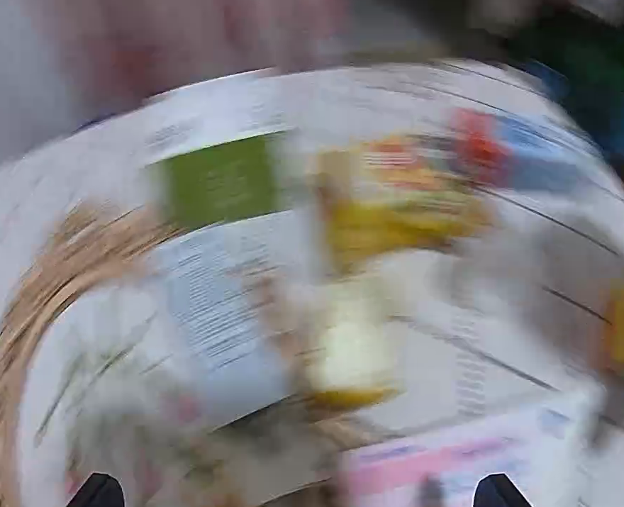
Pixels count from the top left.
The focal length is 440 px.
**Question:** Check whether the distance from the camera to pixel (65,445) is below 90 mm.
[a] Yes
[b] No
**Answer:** b

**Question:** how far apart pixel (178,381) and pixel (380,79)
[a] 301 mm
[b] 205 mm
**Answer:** a

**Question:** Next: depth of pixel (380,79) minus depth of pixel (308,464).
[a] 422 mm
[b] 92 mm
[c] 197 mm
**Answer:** c

